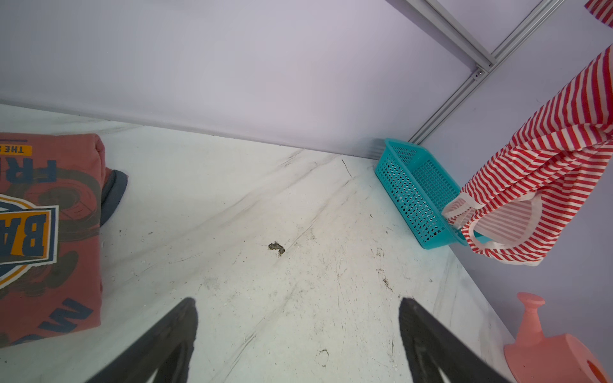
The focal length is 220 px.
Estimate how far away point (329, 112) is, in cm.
59.2
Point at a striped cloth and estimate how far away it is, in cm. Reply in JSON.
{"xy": [526, 193], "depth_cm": 22.3}
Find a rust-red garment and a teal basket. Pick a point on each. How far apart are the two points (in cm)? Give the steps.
Rust-red garment: pixel (52, 168), depth ≈ 25.8 cm
Teal basket: pixel (426, 200), depth ≈ 56.1 cm
Difference in the image plane ≈ 62.8 cm
Depth difference = 56.1 - 25.8 = 30.3 cm
Distance = √(difference in the image plane² + depth difference²) = √(62.8² + 30.3²) = 69.7 cm
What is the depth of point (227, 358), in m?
0.268
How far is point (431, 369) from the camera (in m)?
0.079
